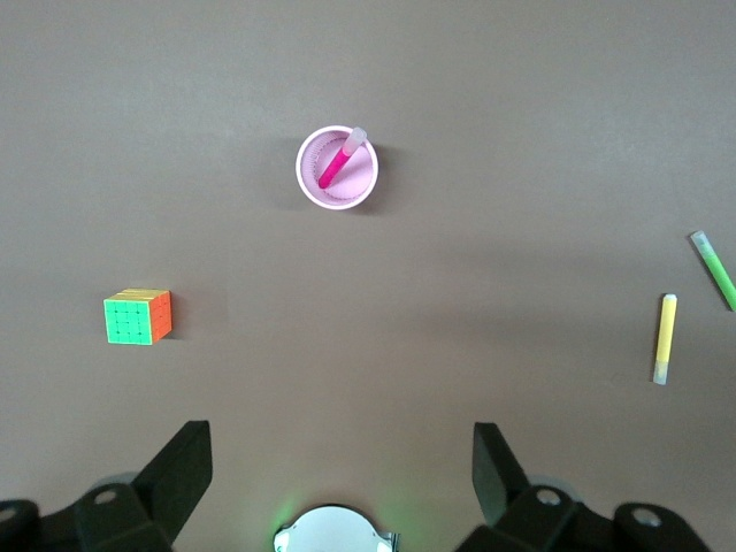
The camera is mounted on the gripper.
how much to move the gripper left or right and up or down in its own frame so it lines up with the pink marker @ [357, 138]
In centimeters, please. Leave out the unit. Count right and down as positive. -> [-0.5, -18.5]
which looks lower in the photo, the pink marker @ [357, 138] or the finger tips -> the finger tips
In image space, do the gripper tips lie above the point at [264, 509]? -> yes
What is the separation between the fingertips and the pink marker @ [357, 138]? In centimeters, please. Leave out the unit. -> 37.2
